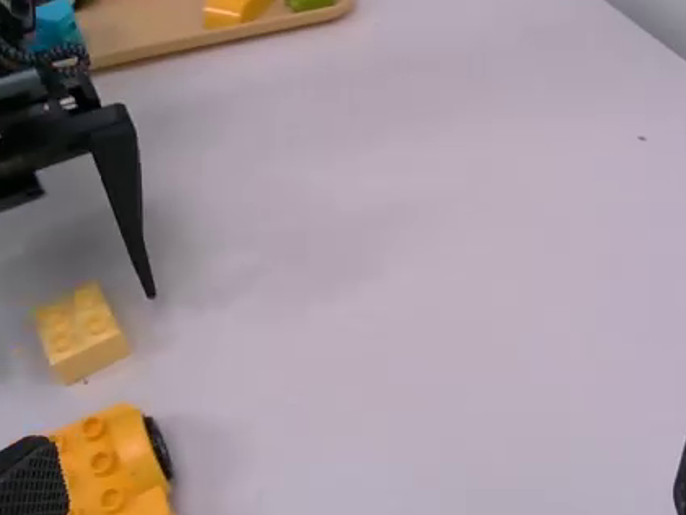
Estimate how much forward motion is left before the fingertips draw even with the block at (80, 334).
About 167 mm, forward only.
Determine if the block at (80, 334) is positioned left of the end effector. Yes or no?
yes
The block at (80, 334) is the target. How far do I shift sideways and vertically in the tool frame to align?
Move the gripper 129 mm left and 92 mm down.
